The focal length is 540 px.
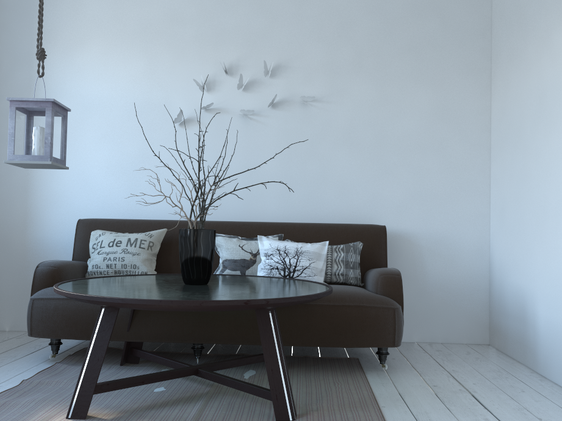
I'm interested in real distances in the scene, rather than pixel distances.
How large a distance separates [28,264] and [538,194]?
347 cm

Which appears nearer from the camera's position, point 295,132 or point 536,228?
point 536,228

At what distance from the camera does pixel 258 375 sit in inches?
112

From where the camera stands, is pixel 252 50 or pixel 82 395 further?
pixel 252 50

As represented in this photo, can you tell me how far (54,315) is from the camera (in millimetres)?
2968

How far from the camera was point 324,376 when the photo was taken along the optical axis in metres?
2.87

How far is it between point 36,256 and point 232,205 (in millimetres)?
1488

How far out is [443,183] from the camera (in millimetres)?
3894

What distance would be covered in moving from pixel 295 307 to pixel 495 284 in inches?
63.9

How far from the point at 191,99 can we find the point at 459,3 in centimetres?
208

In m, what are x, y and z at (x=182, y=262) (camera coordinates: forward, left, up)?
(2.59, 0.47, -0.25)

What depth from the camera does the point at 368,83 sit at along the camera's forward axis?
3.95 meters

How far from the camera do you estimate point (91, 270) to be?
344cm

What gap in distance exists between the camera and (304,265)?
3310 millimetres

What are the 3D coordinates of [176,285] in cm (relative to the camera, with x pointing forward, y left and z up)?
(257, 50, -36)

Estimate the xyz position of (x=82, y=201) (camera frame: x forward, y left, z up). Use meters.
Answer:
(3.98, 1.46, 0.07)

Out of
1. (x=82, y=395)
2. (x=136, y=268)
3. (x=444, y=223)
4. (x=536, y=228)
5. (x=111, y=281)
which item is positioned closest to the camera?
(x=82, y=395)

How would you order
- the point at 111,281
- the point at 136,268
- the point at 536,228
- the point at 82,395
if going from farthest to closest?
the point at 136,268
the point at 536,228
the point at 111,281
the point at 82,395

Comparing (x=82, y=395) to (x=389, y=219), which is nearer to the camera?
(x=82, y=395)

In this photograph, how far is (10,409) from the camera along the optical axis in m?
2.21

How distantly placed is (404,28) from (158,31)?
1.81m

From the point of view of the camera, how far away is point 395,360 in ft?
10.7

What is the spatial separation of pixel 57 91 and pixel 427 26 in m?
2.76
